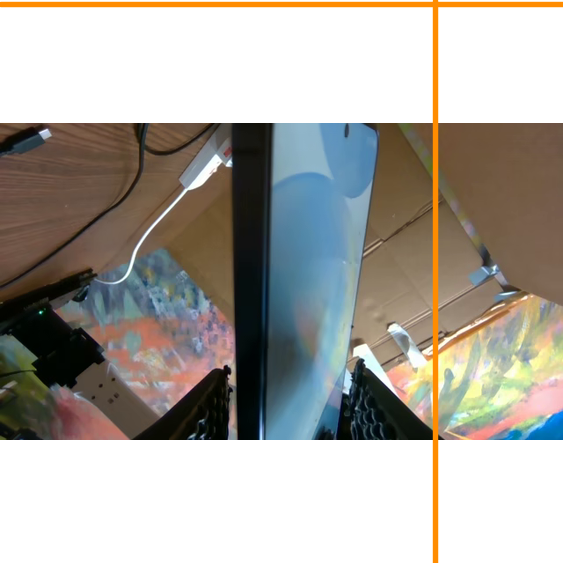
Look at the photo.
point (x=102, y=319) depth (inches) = 45.5
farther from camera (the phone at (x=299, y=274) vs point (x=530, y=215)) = point (x=530, y=215)
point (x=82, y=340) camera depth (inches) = 18.1
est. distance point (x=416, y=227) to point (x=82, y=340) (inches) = 35.6
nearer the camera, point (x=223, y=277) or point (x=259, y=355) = point (x=259, y=355)
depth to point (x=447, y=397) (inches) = 42.6
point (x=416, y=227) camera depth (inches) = 35.2
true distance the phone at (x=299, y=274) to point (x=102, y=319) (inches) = 51.9
